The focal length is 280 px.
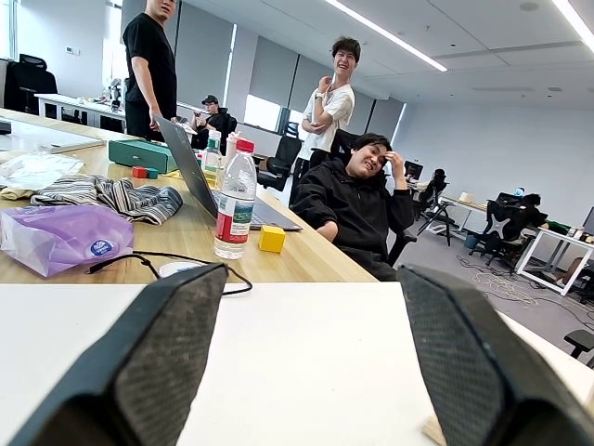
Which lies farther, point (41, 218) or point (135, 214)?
point (135, 214)

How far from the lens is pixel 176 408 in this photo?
0.214 ft

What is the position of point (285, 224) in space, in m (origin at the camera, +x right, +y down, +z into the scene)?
(-0.065, -0.064, 0.844)

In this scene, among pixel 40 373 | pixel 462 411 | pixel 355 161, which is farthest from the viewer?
pixel 355 161

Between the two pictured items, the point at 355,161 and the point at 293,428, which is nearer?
the point at 293,428

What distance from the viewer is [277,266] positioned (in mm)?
590

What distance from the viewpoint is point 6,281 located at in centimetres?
34.4

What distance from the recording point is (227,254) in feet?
1.82

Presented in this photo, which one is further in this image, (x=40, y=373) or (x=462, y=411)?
(x=40, y=373)

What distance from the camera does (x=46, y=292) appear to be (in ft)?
1.06

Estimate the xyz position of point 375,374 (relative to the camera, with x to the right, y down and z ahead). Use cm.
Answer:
(8.4, 15.9, 34.8)

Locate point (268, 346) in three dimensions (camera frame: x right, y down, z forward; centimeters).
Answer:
(-4.7, 12.2, 34.2)

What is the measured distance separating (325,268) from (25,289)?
489mm

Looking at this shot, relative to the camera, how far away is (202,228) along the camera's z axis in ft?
2.23

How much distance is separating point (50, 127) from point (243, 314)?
1456 millimetres

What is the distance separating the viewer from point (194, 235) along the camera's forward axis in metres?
0.62

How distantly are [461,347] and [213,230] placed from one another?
0.67 m

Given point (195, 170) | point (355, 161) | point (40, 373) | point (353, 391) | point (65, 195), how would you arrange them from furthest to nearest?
point (355, 161) → point (195, 170) → point (65, 195) → point (353, 391) → point (40, 373)

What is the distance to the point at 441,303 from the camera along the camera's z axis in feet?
0.23

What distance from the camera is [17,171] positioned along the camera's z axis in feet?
1.92

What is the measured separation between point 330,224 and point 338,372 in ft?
2.63

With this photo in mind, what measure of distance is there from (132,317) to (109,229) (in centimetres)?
45.2

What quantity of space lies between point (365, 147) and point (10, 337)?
1.29 m
